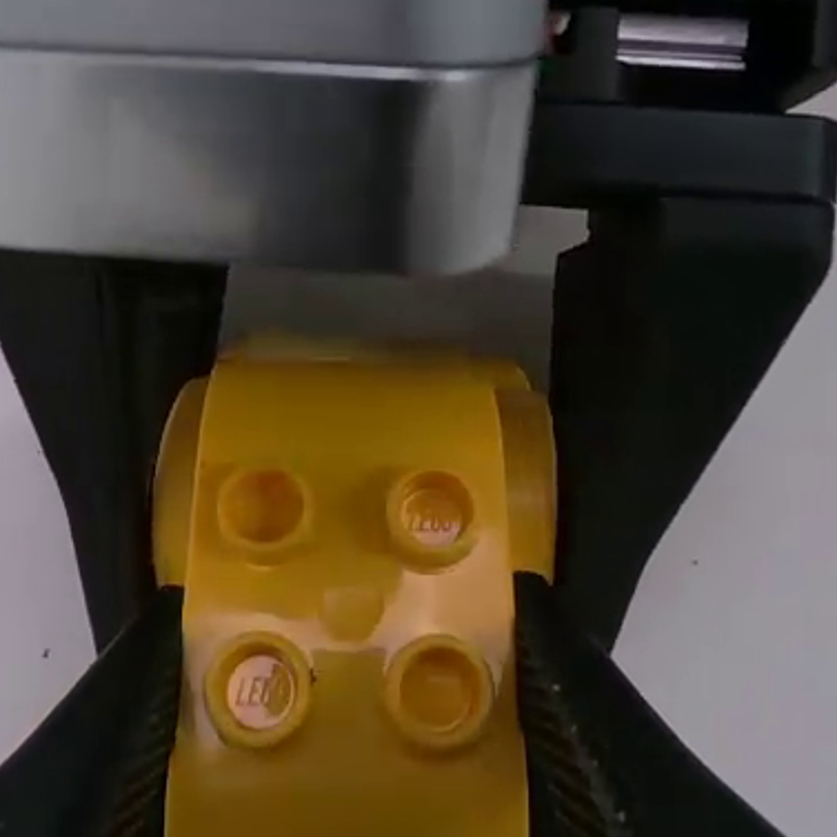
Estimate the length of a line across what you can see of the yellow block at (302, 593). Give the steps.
Physical span: about 3.1 cm
Opposite edges: (187, 593), (509, 593)
Span in pixels = 509 - 187 = 322 px
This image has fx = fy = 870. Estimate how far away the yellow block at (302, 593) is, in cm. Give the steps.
Distance = focal length * physical span / span in pixels = 870 * 3.1 / 322 = 8.4 cm
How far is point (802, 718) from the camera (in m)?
0.13
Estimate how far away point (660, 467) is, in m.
0.10
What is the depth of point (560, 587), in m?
0.10
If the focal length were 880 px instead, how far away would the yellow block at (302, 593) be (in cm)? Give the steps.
Distance = focal length * physical span / span in pixels = 880 * 3.1 / 322 = 8.5 cm
